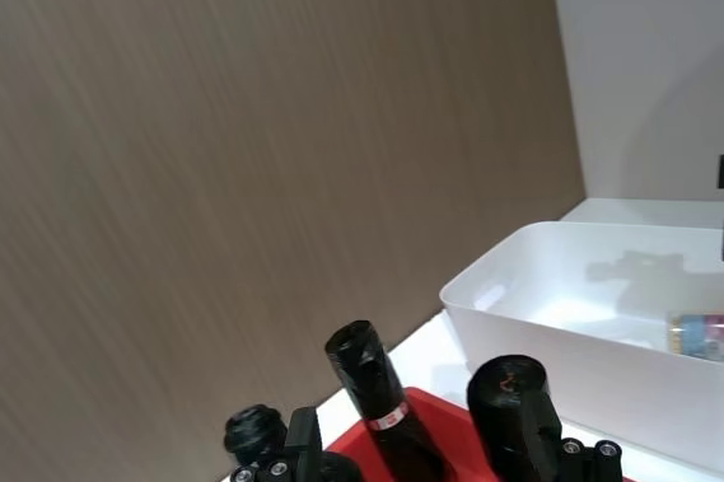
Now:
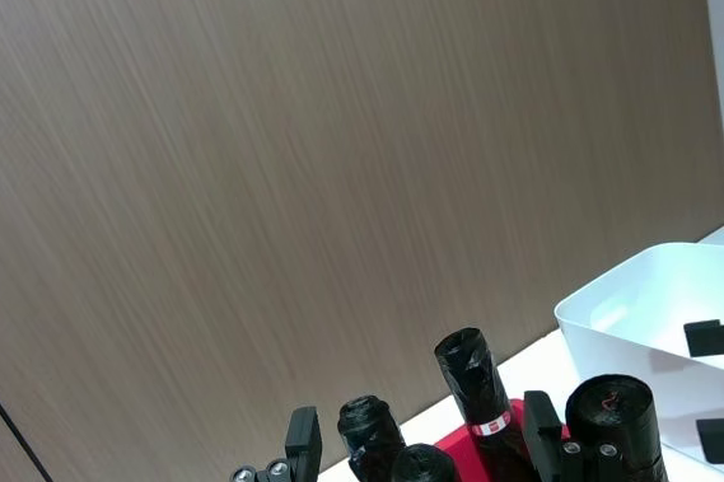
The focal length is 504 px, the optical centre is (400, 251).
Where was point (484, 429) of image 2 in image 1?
[381, 423]
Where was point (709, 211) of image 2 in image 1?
[568, 192]
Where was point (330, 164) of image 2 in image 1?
[194, 153]
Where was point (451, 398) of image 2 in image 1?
[343, 394]
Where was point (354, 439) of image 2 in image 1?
[244, 455]
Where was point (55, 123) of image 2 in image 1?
out of view
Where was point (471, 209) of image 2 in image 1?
[351, 197]
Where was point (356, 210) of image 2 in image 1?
[228, 202]
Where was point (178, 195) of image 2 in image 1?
[1, 191]
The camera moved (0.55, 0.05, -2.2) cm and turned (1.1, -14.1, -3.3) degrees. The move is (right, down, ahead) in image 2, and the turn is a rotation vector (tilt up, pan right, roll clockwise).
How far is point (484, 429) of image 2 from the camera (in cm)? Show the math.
In image 1: (381, 423)
Lens distortion: small
With the camera's turn undone = (381, 423) rotated by (-1.1, 14.1, 3.3) degrees = (496, 440)
Parallax in x = 496 − 484 = 12 px
Pixels from centre = 496 − 400 = 96 px
Depth = (focal length × move right − pixels from centre × move ahead) ÷ parallax = (504 × 0.55 − 96 × (-2.2)) ÷ 12 = (277.2 − (-211.2)) ÷ 12 = 488.4 ÷ 12 = 40.7 cm
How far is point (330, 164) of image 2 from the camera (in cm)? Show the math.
In image 1: (194, 153)
Lens distortion: small
With the camera's turn undone = (194, 153) rotated by (-1.1, 14.1, 3.3) degrees = (334, 161)
Parallax in x = 334 − 330 = 4 px, too small to triangulate
Depth ≈ 53.7 cm
